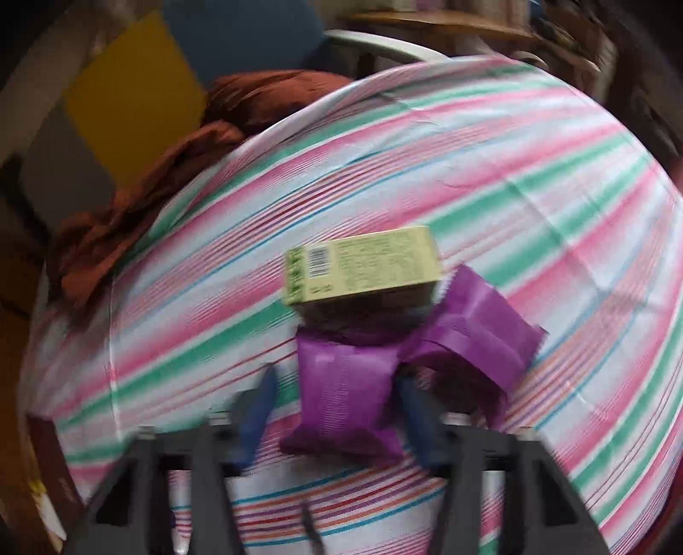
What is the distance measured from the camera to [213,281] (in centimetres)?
16.9

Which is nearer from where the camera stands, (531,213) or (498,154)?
(531,213)

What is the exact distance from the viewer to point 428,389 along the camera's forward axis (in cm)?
11.5

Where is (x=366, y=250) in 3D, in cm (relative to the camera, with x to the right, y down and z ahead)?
(1.4, -2.2, 11.7)

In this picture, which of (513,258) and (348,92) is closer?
(513,258)

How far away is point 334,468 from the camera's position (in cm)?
10.9

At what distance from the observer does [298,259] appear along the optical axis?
4.84 inches

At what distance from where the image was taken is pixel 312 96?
30.8 centimetres

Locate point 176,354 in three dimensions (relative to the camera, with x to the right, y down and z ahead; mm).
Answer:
(-110, 39, 154)

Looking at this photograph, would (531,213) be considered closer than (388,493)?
No

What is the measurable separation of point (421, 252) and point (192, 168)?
215 mm

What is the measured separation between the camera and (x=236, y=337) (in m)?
0.15

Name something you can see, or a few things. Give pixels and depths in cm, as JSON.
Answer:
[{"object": "purple foil packet", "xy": [346, 397], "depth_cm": 9.8}, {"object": "pale green cardboard box", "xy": [363, 264], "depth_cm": 11.4}]

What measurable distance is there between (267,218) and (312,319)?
0.09m

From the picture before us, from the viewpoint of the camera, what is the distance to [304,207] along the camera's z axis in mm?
174

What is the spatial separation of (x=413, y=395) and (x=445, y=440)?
2.7 cm

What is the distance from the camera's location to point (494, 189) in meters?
0.15

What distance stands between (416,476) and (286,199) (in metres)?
0.19
